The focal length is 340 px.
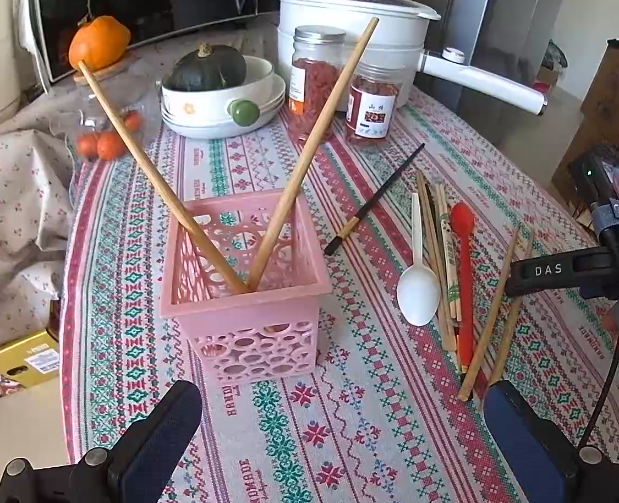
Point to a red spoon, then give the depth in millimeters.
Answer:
(461,267), 278 millimeters

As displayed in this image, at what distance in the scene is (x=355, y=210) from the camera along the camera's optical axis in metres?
0.34

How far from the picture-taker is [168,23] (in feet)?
1.40

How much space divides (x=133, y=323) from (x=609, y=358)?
42.4 cm

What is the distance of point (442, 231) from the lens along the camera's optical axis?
313 mm

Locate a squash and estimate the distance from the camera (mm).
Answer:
(208,69), 364 mm

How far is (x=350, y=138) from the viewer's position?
0.41 meters

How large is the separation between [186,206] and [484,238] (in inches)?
11.31

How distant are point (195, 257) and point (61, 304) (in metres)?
0.17

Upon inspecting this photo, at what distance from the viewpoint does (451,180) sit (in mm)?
389

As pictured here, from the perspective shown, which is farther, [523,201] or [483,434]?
[523,201]

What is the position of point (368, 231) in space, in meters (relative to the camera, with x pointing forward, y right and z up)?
(0.318, 0.056, 0.019)

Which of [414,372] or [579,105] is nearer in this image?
[414,372]

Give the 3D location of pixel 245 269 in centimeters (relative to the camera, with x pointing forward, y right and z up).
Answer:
(22.9, -4.4, -1.2)

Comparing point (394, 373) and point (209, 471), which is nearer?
point (209, 471)

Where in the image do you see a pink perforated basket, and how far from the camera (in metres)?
(245, 300), 0.142 metres

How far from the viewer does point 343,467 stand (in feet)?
0.58

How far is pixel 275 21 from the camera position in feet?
1.96

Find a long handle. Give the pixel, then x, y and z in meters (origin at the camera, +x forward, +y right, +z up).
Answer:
(488, 84), at (0.421, 0.264, 0.266)

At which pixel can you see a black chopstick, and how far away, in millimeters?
[376,197], 348 millimeters

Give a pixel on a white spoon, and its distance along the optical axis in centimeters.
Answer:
(418, 290), 25.4 centimeters

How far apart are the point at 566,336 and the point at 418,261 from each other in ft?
0.53

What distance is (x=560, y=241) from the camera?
325 millimetres
